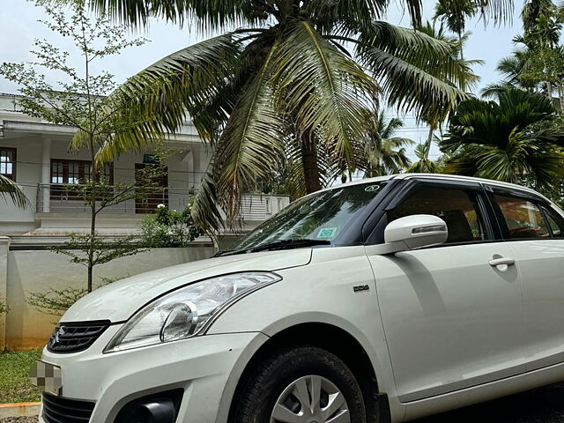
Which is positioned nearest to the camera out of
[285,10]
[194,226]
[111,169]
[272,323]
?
[272,323]

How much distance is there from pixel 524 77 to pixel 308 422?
36.3 feet

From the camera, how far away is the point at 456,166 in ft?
28.3

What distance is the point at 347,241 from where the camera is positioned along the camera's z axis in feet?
9.34

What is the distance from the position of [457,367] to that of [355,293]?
799 millimetres

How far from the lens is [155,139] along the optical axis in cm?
854

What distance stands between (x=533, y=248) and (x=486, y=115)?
5.19 meters

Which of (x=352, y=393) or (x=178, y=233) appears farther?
(x=178, y=233)

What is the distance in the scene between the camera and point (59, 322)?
2785mm

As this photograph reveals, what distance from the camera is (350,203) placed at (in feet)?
10.7

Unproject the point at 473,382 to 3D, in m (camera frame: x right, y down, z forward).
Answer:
(1.08, 0.96, 2.97)

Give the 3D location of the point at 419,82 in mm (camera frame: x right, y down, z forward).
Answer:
(2238, -2108, 8570)

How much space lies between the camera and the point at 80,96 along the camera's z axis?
7.25m

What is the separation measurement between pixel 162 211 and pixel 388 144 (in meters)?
29.0

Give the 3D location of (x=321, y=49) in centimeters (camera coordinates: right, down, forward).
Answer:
(53, -220, 714)

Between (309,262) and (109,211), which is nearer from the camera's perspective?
(309,262)

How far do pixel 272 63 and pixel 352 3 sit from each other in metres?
1.68

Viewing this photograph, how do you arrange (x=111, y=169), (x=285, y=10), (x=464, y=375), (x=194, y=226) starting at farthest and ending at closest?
(x=111, y=169), (x=194, y=226), (x=285, y=10), (x=464, y=375)

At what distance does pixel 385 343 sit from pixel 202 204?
6246 millimetres

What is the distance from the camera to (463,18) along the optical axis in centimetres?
974

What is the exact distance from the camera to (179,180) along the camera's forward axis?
57.8ft

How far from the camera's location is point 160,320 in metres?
2.28

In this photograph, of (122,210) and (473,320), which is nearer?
(473,320)
